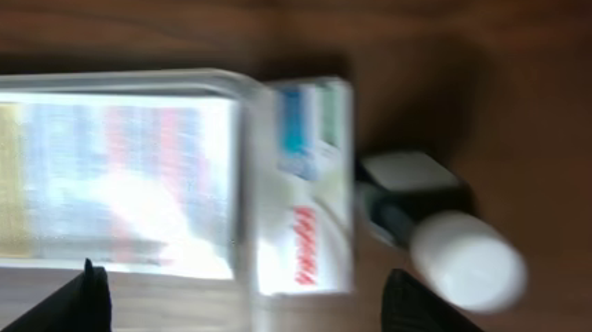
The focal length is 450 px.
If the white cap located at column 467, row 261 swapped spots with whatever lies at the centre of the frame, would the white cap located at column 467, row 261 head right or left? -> left
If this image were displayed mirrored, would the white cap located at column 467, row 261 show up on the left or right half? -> left
